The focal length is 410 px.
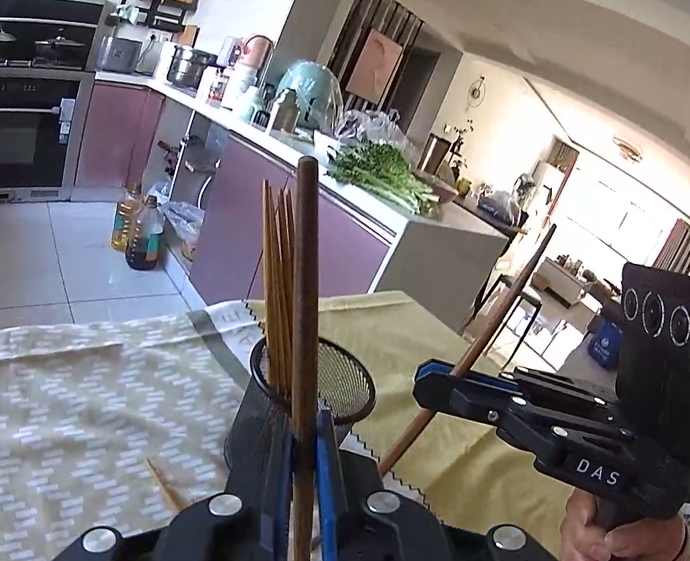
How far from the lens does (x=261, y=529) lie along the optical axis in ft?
0.228

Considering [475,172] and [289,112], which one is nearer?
[289,112]

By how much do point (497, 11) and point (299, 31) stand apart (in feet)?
7.267

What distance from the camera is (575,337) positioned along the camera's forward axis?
412.9cm

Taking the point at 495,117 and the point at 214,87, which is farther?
the point at 495,117

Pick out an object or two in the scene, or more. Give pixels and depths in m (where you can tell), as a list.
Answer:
- patterned tablecloth (32, 422): 0.219 m
- dark brown chopstick (305, 289): 0.110 m
- black mesh cup (350, 389)

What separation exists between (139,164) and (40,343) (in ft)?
7.113

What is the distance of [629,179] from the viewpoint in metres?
5.397

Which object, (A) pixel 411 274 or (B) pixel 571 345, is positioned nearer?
(A) pixel 411 274

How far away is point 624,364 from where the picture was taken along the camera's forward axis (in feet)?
0.679

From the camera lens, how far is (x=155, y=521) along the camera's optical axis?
0.688ft

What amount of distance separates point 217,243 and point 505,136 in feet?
17.617

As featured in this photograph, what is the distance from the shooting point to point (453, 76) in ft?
14.437

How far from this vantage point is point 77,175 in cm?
194.6

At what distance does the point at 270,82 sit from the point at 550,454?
6.375ft

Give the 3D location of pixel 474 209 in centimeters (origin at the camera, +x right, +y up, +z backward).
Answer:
(78.1, 43.2, -235.8)

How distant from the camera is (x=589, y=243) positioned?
19.166 ft

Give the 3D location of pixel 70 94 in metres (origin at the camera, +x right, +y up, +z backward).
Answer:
(-1.411, 1.047, -1.655)
